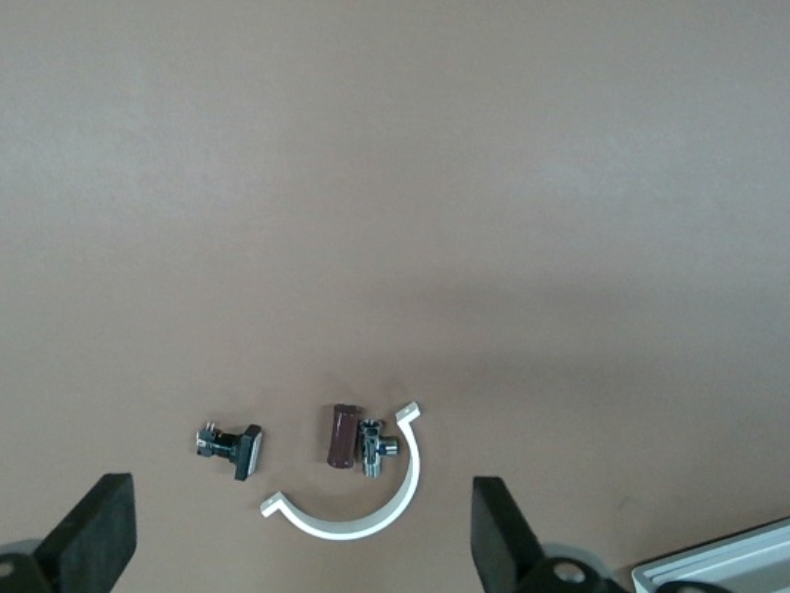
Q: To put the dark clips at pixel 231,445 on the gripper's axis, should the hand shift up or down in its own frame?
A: Move down.
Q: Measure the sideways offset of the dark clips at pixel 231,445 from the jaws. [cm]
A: 10.1cm left, approximately.
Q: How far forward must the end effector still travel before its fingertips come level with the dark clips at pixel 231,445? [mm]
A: The dark clips at pixel 231,445 is 416mm ahead.
